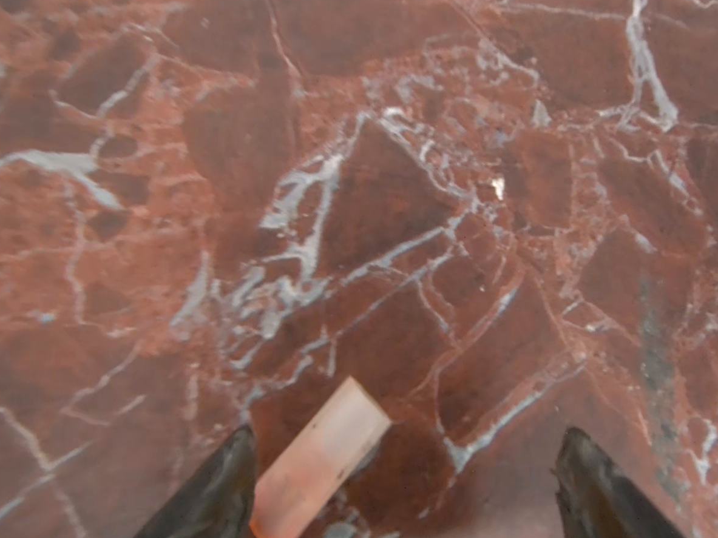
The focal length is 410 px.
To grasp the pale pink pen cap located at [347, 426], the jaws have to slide left.
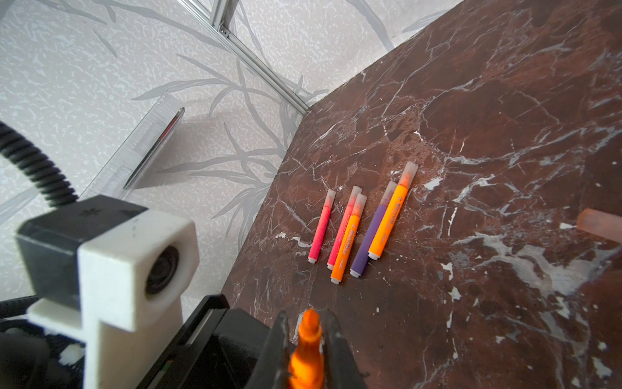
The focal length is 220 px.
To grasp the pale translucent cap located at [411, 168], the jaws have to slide right.
